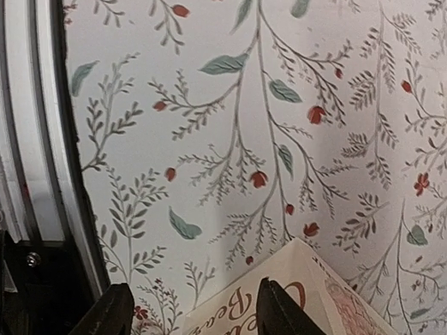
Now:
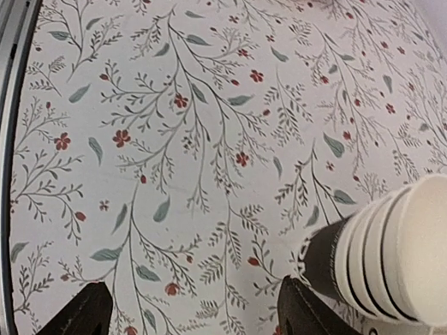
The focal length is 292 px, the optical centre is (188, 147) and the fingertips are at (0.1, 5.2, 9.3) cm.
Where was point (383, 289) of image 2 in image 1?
out of view
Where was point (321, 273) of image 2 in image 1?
out of view
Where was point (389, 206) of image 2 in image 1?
out of view
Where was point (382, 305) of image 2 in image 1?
out of view
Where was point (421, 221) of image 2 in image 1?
out of view
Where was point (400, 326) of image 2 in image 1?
out of view
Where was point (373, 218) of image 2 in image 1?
out of view
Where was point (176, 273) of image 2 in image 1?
[322, 92]
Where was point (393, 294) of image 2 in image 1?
out of view
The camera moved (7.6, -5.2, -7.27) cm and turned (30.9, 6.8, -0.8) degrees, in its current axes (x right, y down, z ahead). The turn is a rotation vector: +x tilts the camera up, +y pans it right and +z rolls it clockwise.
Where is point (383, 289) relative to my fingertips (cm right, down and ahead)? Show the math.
In image 1: out of view, so can't triangulate
Depth ≈ 12.0 cm
Right of the camera ≈ 10.5 cm
Down from the camera ≈ 7.6 cm
From the fingertips = (right, down, depth) − fingertips = (10.5, 7.6, 12.0) − (0.1, 5.2, 9.3) = (10.4, 2.4, 2.7) cm
If I closed now, would that point be between the fingertips? no
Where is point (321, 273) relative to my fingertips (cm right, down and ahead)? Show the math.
In image 1: out of view, so can't triangulate
Depth ≈ 19.3 cm
Right of the camera ≈ 10.1 cm
Down from the camera ≈ 9.6 cm
From the fingertips = (right, down, depth) − fingertips = (10.1, 9.6, 19.3) − (0.1, 5.2, 9.3) = (10.0, 4.4, 10.0) cm
If I closed now, would that point be between the fingertips? no
